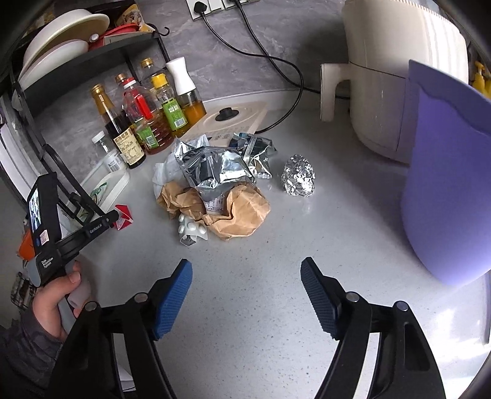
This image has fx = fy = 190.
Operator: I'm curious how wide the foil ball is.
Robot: Approximately 3.8 cm
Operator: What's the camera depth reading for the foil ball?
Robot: Approximately 19.8 cm
